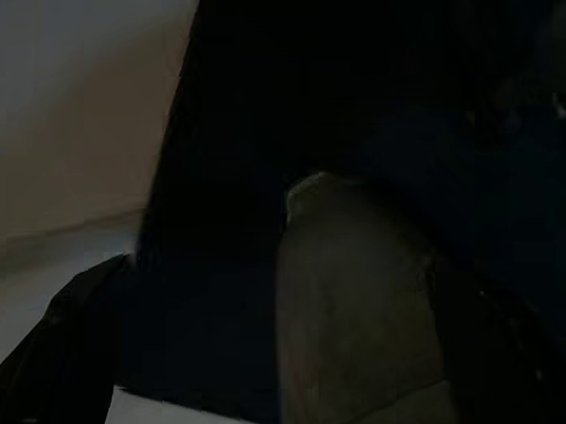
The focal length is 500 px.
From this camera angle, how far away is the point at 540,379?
0.238 feet

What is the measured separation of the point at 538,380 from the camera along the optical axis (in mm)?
73

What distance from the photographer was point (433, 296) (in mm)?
106

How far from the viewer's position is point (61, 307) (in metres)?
0.082

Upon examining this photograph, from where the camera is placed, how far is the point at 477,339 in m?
0.089

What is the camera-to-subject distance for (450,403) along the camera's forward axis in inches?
3.69

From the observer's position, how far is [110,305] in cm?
8.8

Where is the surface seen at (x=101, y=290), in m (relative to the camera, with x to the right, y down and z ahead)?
(-0.033, 0.014, 0.087)

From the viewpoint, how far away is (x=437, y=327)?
0.342ft

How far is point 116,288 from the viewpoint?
91mm
